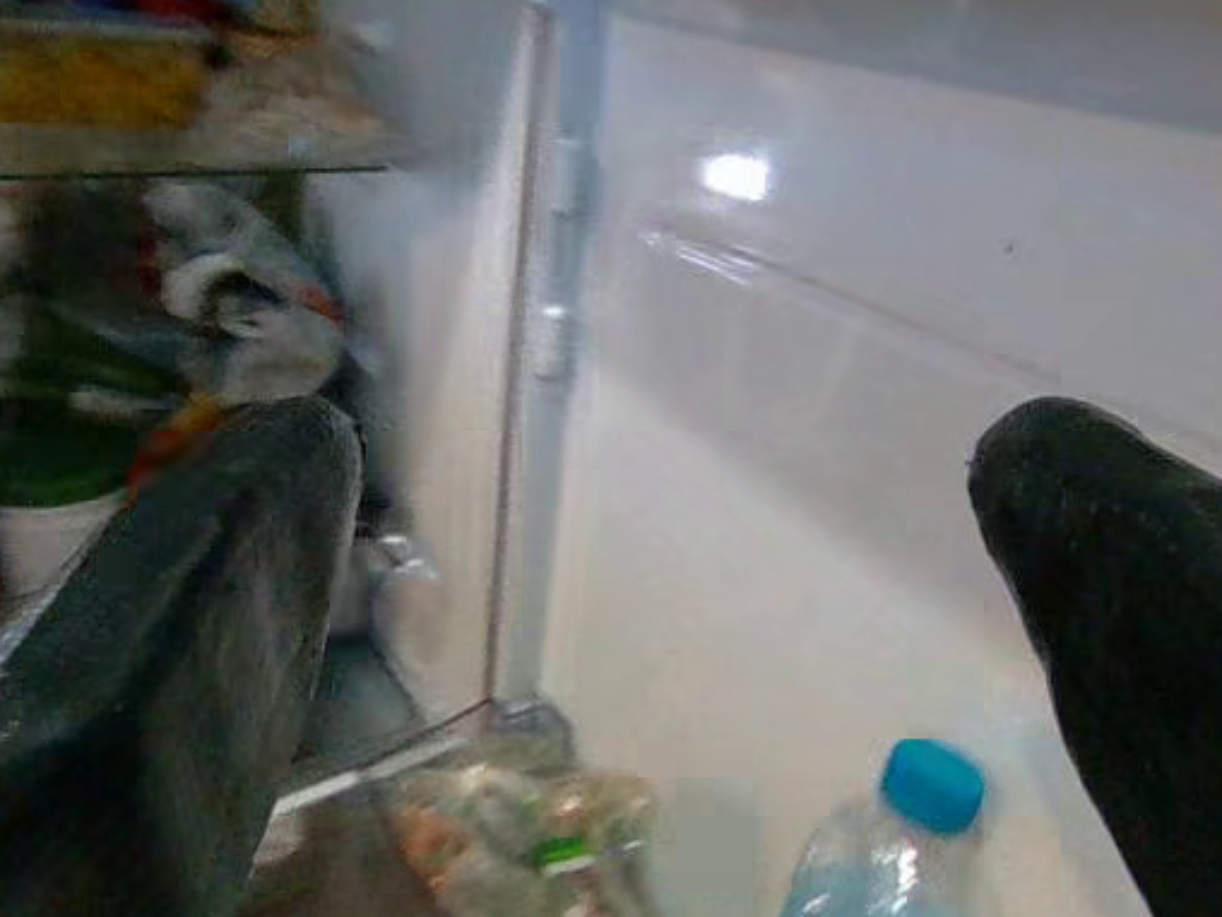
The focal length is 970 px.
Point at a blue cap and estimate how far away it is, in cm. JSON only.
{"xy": [932, 783], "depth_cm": 29.8}
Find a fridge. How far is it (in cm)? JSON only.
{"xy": [831, 138], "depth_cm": 32.3}
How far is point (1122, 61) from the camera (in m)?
0.242
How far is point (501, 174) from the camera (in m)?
0.507
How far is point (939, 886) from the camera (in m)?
0.304
